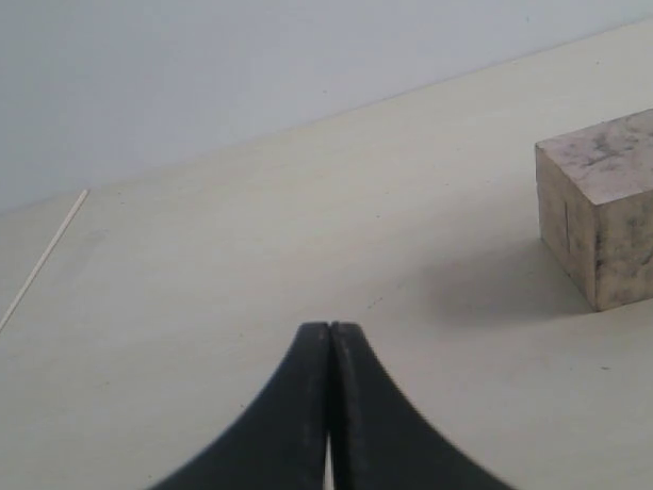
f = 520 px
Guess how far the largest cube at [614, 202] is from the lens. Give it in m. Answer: 0.264 m
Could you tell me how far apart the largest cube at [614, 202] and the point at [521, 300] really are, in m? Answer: 0.093 m
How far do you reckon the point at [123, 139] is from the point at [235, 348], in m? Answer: 0.403 m
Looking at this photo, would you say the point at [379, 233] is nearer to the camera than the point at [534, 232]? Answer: no
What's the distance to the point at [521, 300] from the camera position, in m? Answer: 0.335 m
